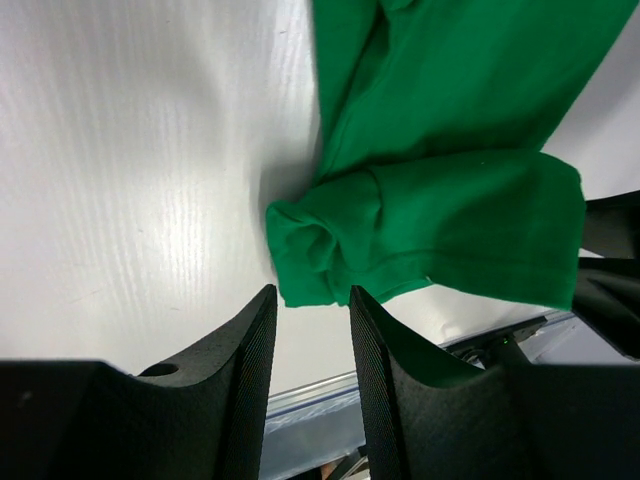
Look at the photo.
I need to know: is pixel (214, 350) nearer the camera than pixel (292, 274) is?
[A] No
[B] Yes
[B] Yes
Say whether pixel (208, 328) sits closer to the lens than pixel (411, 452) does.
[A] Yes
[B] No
[B] No
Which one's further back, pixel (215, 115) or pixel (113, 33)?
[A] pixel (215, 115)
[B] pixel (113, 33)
[A] pixel (215, 115)
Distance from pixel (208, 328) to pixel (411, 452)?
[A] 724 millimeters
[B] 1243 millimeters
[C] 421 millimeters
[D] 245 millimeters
[D] 245 millimeters
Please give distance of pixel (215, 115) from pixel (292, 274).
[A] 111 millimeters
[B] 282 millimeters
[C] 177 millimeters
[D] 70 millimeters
[A] 111 millimeters
